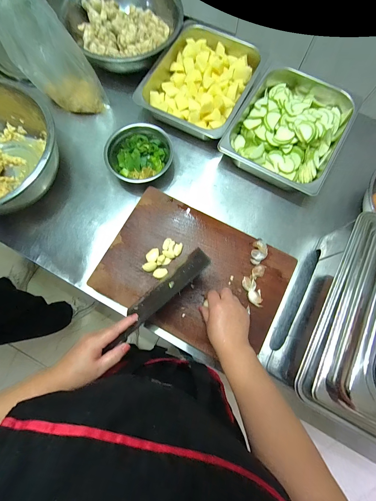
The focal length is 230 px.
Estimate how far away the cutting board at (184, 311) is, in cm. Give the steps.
Opposite edges: (112, 242), (272, 322)
Physical size ≈ 39.9 cm
Size in pixels = √((272 - 112)² + (322 - 242)²) = 179 px
Depth = focal length · physical size / size in pixels = 230 · 39.9 / 179 = 51.3 cm
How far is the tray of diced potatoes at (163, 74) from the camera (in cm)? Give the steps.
Opposite edges: (227, 33), (171, 127)
Physical size ≈ 30.3 cm
Size in pixels = √((227 - 171)² + (127 - 33)²) = 109 px
Depth = focal length · physical size / size in pixels = 230 · 30.3 / 109 = 63.9 cm
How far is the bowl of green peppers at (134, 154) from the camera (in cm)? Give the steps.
Opposite edges: (103, 154), (173, 154)
Physical size ≈ 17.9 cm
Size in pixels = 173 - 103 = 70 px
Depth = focal length · physical size / size in pixels = 230 · 17.9 / 70 = 58.8 cm
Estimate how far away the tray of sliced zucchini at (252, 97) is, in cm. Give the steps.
Opposite edges: (314, 77), (262, 179)
Physical size ≈ 30.0 cm
Size in pixels = √((314 - 262)² + (179 - 77)²) = 114 px
Depth = focal length · physical size / size in pixels = 230 · 30.0 / 114 = 60.5 cm
